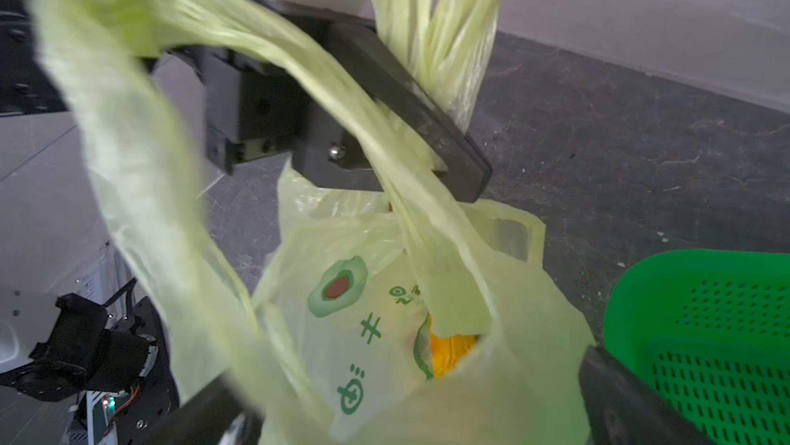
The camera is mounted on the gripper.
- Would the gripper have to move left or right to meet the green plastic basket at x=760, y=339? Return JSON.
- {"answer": "right"}
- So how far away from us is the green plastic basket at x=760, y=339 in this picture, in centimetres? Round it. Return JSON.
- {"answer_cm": 25}
